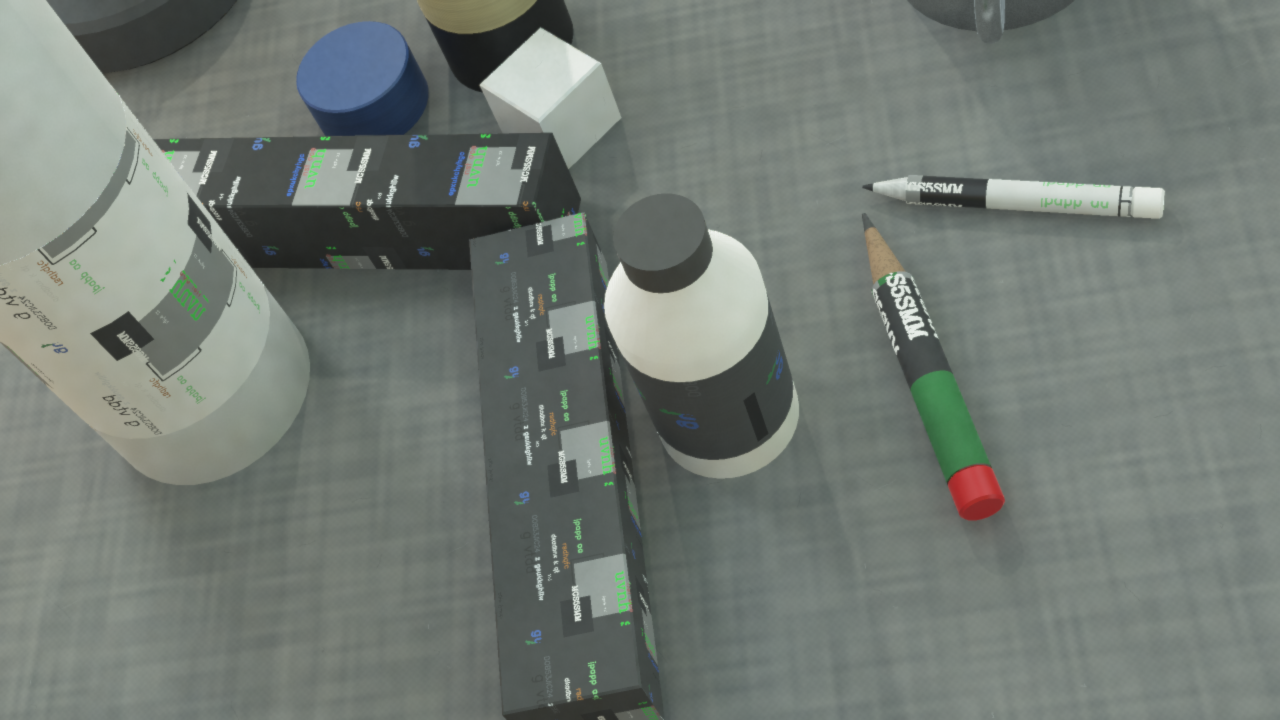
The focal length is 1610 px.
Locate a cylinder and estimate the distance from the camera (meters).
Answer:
(363,82), 0.706 meters

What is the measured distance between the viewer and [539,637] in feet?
1.766

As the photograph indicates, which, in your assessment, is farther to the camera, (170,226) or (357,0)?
(357,0)

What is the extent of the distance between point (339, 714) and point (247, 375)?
135 millimetres

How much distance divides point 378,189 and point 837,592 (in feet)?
0.805

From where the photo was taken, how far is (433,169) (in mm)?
646

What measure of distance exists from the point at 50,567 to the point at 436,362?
0.175m

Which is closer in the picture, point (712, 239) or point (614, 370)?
point (712, 239)

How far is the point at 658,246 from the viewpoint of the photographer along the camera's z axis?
0.507m

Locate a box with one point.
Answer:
(373, 195)

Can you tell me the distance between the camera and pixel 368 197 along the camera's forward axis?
25.44 inches

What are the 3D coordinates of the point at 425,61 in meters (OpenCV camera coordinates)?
(-0.099, -0.138, 0.745)

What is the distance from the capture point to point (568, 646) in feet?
1.752

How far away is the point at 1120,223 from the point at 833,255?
11.0cm

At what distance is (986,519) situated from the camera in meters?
0.563

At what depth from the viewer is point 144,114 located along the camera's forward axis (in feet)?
2.526

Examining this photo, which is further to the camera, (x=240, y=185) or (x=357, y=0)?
(x=357, y=0)

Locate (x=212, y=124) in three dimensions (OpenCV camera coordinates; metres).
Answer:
(-0.201, -0.111, 0.756)

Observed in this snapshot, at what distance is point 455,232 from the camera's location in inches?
25.59
